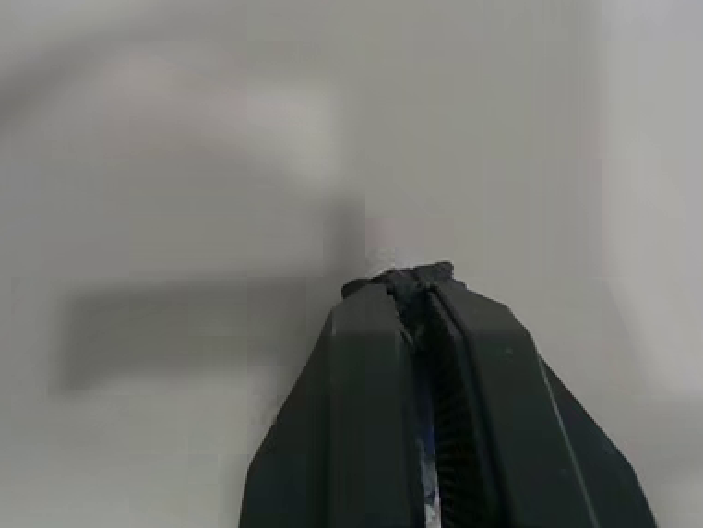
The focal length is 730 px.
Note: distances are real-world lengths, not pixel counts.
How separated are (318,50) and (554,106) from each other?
40 mm

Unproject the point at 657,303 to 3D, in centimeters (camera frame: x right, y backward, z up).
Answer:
(5.0, -11.8, -0.7)

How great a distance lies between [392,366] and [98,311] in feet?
0.170

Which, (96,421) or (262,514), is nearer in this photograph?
(262,514)

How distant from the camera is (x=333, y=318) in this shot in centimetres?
8.2

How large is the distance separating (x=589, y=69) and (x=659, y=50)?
1.4cm

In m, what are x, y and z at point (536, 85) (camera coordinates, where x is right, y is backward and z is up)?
(0.031, -0.120, 0.030)

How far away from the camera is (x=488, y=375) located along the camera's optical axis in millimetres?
71

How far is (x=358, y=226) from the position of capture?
0.367ft

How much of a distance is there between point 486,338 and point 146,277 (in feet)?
0.177

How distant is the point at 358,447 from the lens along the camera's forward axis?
0.211 feet

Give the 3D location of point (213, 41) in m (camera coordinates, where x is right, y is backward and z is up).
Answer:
(-0.021, -0.111, 0.034)

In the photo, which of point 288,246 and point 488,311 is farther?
point 288,246

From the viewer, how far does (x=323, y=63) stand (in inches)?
4.47

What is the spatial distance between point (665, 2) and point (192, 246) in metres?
0.092

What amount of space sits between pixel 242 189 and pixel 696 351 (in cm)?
7.8

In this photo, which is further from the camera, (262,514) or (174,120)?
(174,120)

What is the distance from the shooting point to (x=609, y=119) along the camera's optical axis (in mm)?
121

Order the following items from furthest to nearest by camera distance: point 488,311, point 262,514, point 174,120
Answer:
point 174,120
point 488,311
point 262,514

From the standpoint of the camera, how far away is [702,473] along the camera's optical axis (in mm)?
116

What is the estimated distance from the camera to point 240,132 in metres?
0.110

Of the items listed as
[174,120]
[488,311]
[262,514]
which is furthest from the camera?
[174,120]

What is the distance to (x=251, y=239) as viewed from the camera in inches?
4.29
